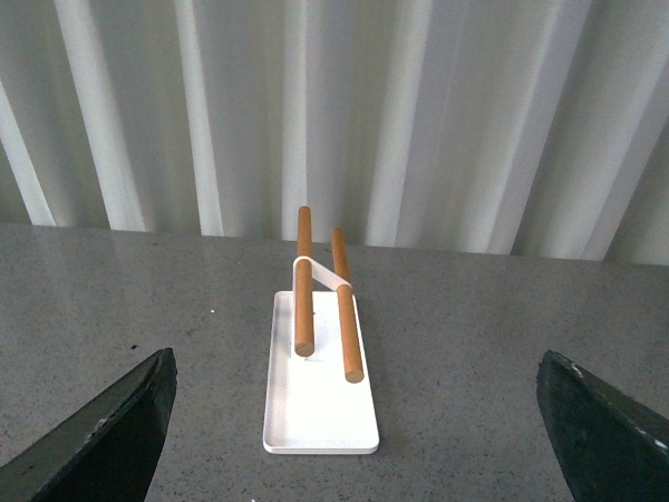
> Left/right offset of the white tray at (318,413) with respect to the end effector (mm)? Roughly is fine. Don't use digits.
left by two millimetres
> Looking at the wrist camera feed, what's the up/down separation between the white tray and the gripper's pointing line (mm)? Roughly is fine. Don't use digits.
down by two hundred sixty-seven millimetres
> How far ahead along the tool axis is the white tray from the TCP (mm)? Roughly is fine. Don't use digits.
two hundred thirty-three millimetres
